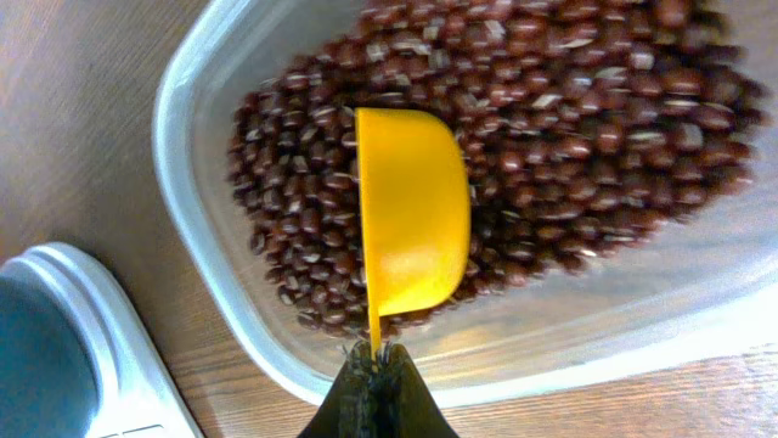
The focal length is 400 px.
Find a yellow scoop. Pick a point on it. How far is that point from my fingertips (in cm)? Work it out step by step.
Where the fingertips would meet: pixel (384, 363), depth ≈ 9.5 cm
Yellow scoop: pixel (415, 196), depth ≈ 10.2 cm
Forward = object depth − fingertip depth = 10.2 − 9.5 = 0.7 cm
Right of the fingertips ≈ 0.8 cm
Down from the fingertips ≈ -4.0 cm
Total distance = √(forward² + right² + down²) = √(0.7² + 0.8² + (-4.0)²) = 4.1 cm
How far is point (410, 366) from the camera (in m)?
0.08
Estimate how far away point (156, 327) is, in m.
0.29
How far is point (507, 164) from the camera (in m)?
0.11
